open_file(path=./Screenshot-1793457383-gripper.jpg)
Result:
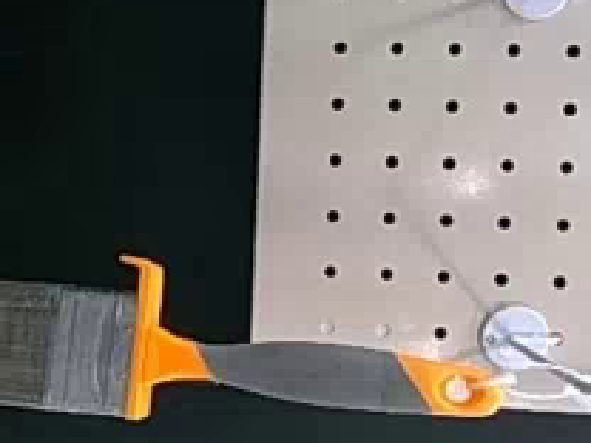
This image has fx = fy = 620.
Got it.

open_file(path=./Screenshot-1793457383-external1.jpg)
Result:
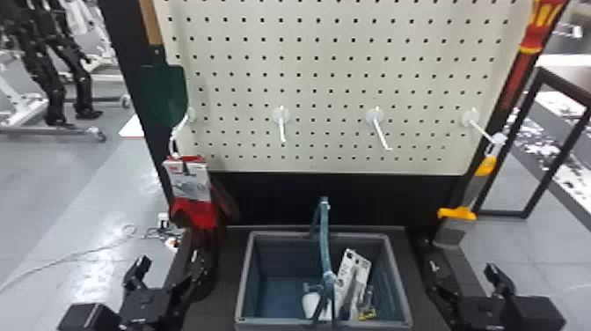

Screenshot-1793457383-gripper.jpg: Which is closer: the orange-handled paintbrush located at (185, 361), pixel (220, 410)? orange-handled paintbrush located at (185, 361)
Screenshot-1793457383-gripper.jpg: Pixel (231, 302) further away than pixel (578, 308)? yes
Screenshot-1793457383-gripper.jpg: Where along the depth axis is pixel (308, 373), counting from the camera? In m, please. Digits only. 0.25
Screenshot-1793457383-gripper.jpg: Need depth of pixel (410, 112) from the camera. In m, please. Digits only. 0.38
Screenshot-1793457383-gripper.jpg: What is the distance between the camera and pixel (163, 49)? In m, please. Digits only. 0.43
